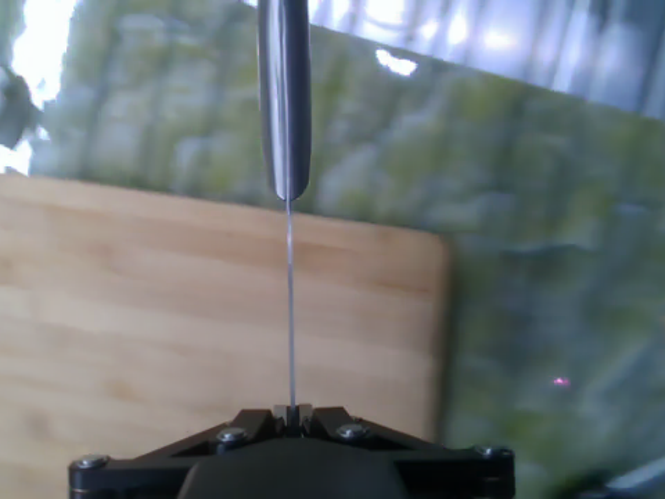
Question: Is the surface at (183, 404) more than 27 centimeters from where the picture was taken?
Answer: Yes.

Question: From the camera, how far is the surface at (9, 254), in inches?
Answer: About 16.8 inches.

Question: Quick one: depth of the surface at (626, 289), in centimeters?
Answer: About 42.8 centimeters.

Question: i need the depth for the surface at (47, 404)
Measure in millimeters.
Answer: About 431 millimeters.

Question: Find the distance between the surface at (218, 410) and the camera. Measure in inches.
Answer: About 16.8 inches.

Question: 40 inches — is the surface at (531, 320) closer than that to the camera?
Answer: Yes.

